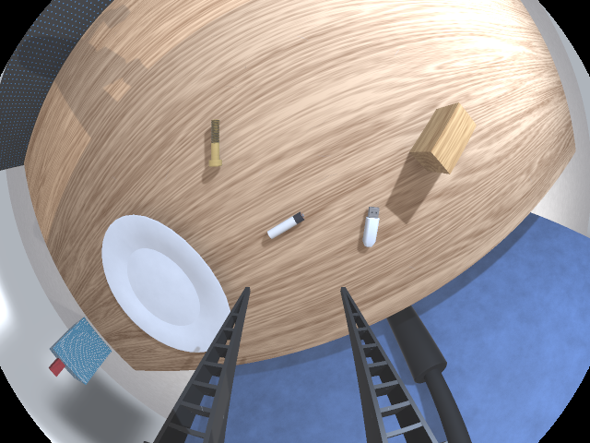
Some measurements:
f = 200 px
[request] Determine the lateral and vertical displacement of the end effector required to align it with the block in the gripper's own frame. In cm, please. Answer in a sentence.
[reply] I'd say 14.9 cm right and 11.2 cm up.
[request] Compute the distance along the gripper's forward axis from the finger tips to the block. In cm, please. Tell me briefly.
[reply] 7.1 cm forward.
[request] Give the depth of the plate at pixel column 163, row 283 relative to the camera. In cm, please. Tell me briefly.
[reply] Roughly 26.5 cm from the viewpoint.
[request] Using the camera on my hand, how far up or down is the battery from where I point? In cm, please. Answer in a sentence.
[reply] Shift 0.4 cm up to line up.
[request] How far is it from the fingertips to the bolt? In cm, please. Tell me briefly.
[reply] 16.8 cm from the fingertips.
